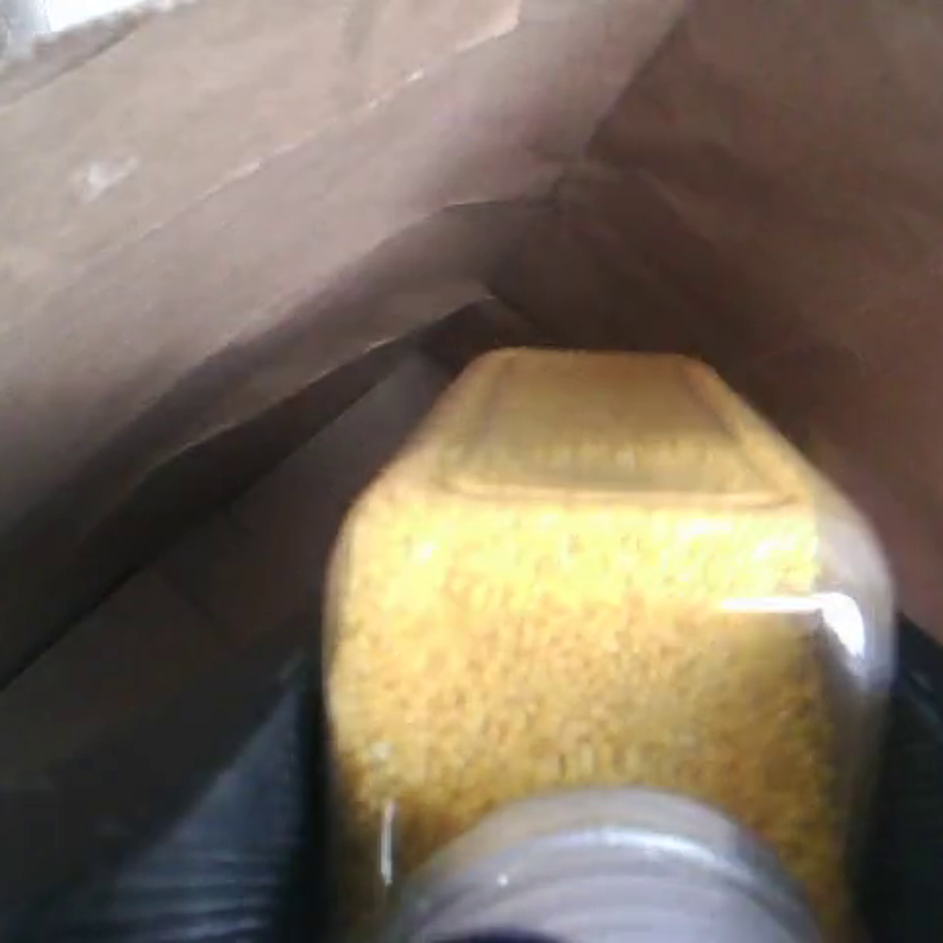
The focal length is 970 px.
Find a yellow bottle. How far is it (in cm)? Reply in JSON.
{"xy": [602, 647], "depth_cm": 8.2}
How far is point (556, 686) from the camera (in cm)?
8.2
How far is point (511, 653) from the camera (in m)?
0.082
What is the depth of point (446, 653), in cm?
8.2
